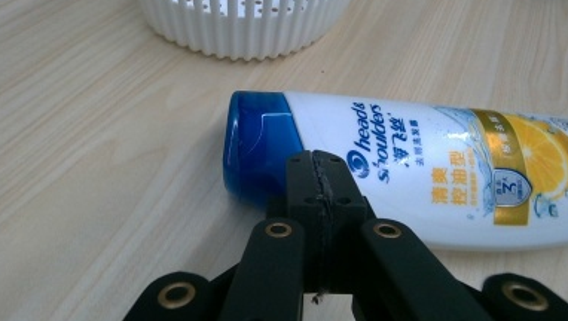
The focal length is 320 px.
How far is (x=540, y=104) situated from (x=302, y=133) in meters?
0.173

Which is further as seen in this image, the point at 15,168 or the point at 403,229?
the point at 15,168

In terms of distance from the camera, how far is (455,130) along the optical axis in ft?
0.407

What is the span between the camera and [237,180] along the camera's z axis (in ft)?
0.333

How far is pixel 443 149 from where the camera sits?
12.1cm

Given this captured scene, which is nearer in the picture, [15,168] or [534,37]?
[15,168]

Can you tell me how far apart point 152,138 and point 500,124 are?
0.148 m

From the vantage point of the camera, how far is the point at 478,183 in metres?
0.119

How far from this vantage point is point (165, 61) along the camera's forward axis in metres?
0.172

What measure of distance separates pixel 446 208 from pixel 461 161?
0.061 feet

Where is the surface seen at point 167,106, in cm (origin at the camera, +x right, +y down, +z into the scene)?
(-5.7, -2.7, 15.8)

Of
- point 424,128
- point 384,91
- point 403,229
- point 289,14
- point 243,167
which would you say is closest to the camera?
point 403,229

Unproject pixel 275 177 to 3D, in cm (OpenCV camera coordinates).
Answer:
(-0.2, 0.5, 9.9)

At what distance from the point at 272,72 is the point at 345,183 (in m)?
0.110

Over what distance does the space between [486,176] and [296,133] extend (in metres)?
0.076

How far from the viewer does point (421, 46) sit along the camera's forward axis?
203 millimetres

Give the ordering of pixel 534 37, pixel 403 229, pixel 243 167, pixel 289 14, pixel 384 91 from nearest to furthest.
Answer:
1. pixel 403 229
2. pixel 243 167
3. pixel 289 14
4. pixel 384 91
5. pixel 534 37

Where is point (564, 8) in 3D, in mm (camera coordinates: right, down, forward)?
(216, -118, 246)

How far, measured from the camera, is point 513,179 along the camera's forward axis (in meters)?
0.120

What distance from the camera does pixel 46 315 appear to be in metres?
0.110

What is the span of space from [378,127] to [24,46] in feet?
0.600

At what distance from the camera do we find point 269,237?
0.068 metres
